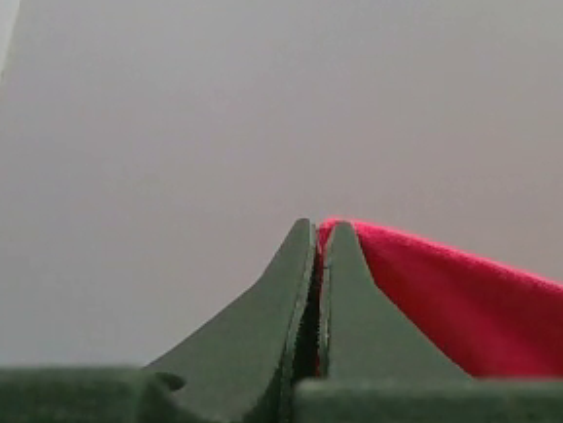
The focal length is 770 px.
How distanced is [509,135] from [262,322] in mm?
756

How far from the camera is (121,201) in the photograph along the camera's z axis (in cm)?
80.9

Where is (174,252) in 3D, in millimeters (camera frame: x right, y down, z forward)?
(-110, 41, 817)

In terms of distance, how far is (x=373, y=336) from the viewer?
8.9 centimetres

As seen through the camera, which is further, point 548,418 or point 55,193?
point 55,193

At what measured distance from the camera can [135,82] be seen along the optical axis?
790mm

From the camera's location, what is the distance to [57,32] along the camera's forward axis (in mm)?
781

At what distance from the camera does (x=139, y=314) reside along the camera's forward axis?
827 mm

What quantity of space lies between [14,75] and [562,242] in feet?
1.979

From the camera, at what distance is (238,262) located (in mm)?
820

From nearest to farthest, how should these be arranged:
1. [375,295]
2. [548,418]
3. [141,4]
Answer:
[548,418], [375,295], [141,4]

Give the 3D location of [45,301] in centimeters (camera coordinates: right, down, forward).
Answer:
(-24.1, 9.0, 82.3)

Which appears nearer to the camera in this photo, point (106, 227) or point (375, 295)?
point (375, 295)

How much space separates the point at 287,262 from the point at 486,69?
0.726 meters

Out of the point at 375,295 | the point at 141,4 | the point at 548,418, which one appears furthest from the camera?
the point at 141,4

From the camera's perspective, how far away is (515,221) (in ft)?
2.679

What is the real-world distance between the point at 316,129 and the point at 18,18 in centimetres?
32.2

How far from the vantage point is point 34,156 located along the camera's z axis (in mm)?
800

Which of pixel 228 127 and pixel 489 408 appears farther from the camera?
pixel 228 127

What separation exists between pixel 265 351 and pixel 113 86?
2.425ft

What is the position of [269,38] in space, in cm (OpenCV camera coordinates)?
(-1.2, -18.0, 78.6)

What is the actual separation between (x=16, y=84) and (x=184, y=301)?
0.279 m

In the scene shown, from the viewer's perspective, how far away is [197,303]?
82.6 centimetres
